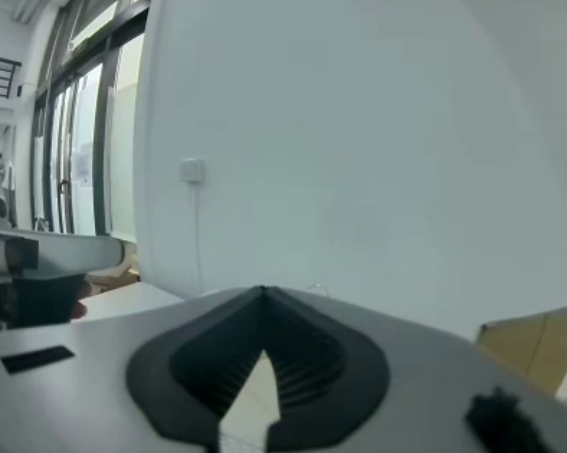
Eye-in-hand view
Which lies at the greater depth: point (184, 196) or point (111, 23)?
point (111, 23)

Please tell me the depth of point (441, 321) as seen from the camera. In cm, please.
64.3 centimeters

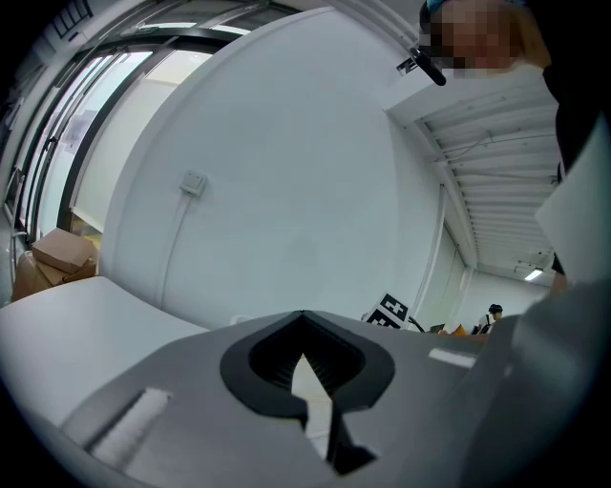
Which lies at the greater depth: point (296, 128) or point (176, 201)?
point (296, 128)

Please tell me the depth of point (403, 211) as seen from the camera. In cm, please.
95.4 centimeters

